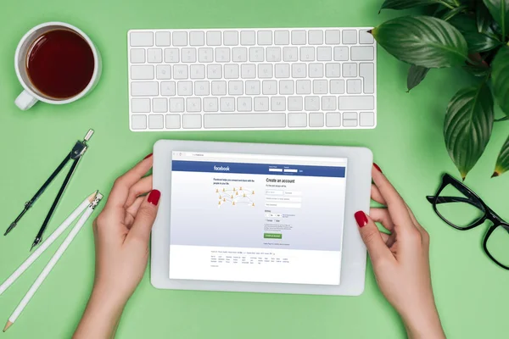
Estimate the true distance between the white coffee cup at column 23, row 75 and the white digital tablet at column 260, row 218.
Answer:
29.8cm.
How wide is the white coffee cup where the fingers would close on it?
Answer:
8.8cm.
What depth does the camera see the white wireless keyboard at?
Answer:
62.9cm.
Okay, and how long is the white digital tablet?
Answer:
23.3cm.
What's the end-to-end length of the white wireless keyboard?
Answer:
27.6cm.
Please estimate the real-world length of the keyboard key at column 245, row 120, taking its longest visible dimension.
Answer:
9.2cm.
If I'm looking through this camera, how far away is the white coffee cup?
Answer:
59.9cm.
